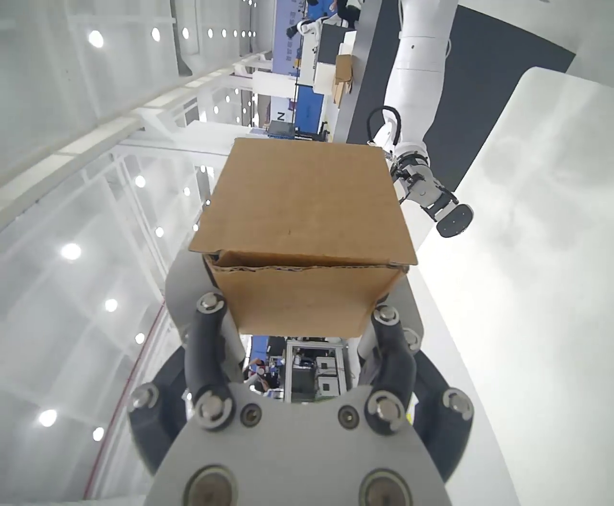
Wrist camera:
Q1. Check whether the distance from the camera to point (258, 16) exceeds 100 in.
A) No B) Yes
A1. B

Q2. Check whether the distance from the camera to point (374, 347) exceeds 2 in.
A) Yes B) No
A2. A

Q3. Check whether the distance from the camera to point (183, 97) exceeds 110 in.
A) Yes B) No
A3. A

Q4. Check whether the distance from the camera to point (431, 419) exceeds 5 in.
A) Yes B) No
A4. B

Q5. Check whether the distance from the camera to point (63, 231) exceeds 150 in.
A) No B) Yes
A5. B

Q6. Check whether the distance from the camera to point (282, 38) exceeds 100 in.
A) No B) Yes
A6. B

